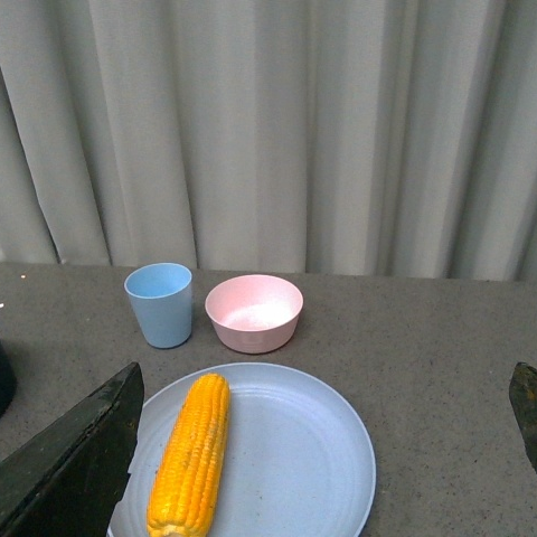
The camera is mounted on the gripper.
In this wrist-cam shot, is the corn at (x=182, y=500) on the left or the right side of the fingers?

Left for the corn at (x=182, y=500).

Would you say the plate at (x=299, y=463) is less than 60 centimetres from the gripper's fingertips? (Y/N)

Y

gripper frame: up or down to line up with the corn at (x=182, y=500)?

It's down.

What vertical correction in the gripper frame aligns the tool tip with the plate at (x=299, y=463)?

Shift 0.277 metres down.

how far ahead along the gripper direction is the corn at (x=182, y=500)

About 0.118 metres.

